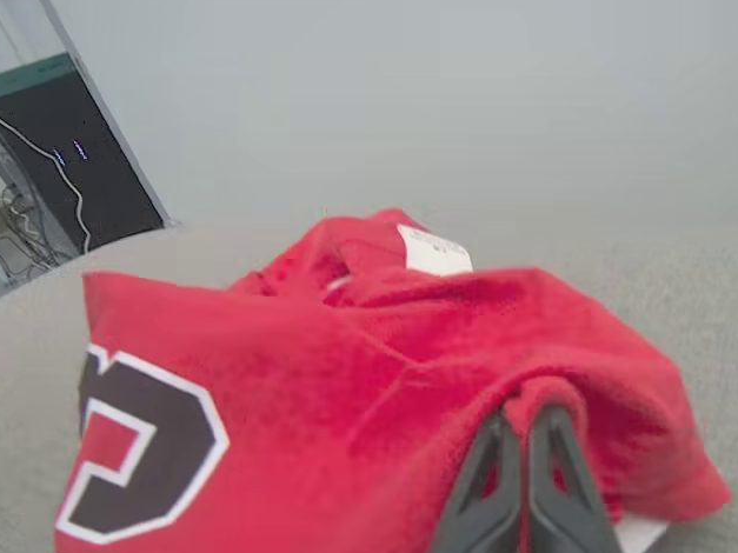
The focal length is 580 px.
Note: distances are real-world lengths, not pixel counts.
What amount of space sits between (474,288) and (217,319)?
2.75 inches

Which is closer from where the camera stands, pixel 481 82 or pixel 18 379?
pixel 18 379

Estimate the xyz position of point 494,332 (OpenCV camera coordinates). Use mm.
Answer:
(34, 15, 159)

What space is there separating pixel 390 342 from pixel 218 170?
36.27 inches

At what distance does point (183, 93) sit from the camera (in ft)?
3.228

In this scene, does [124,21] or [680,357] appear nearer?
[680,357]

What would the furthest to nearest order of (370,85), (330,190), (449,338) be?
(330,190)
(370,85)
(449,338)

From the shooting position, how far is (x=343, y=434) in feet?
0.479

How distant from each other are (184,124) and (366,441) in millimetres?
958

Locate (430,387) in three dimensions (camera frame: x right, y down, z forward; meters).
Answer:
(0.014, 0.027, 0.144)

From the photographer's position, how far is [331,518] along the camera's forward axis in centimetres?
12.9

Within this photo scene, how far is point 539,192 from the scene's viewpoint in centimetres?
70.2

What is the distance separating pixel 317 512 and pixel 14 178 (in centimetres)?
207.2

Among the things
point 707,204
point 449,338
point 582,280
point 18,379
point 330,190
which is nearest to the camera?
point 449,338

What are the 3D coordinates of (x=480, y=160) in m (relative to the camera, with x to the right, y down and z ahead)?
(0.135, -0.141, 0.730)

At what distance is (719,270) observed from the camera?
263 mm

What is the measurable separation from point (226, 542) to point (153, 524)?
20 mm

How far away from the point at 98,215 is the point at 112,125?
97.5 cm

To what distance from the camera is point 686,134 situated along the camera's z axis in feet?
1.851

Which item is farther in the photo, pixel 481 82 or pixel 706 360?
pixel 481 82

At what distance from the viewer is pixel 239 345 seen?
16.2 centimetres

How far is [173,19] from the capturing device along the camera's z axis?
91.5 cm

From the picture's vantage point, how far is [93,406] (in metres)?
0.164
